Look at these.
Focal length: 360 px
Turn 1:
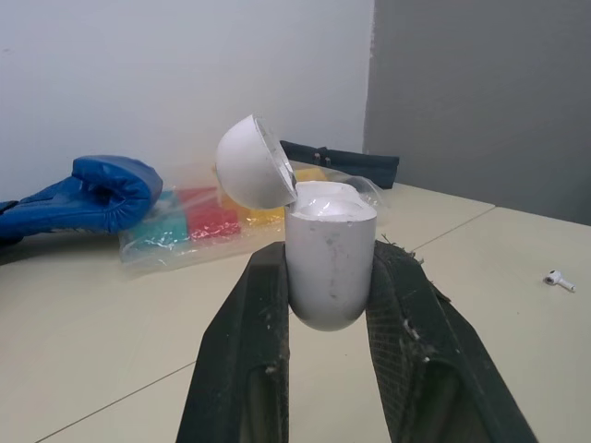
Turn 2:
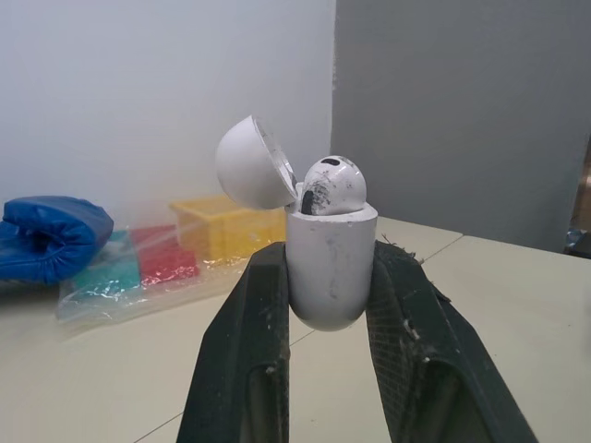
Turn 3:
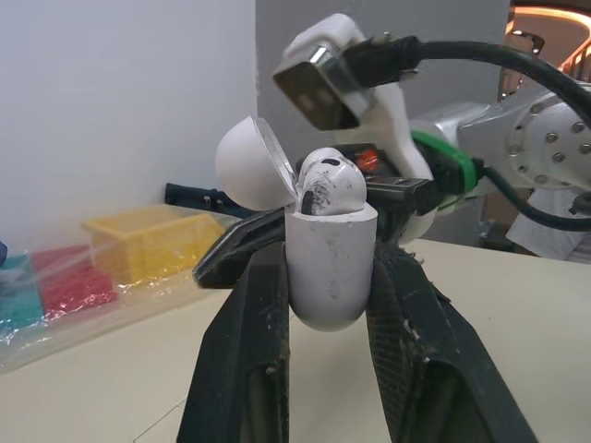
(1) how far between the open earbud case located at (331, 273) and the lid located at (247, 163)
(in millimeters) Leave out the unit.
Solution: 32
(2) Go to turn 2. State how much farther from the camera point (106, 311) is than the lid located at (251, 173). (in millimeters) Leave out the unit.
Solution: 295
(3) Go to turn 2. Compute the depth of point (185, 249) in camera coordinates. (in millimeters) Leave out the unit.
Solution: 504
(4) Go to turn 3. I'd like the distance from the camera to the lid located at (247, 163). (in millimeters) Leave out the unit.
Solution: 84
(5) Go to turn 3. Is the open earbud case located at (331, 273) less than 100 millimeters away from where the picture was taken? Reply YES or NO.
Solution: YES
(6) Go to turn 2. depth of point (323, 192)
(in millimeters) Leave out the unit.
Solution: 76
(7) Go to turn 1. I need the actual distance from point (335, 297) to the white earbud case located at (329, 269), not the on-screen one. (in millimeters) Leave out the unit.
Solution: 7
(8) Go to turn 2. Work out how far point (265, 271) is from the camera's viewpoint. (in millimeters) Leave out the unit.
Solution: 79
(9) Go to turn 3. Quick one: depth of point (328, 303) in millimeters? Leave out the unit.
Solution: 80
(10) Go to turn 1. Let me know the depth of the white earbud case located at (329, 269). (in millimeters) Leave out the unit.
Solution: 77
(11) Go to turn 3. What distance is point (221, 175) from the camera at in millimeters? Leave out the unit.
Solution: 88
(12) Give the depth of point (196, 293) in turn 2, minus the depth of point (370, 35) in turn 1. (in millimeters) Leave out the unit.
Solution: -467
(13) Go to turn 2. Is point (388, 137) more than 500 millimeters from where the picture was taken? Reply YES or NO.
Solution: YES
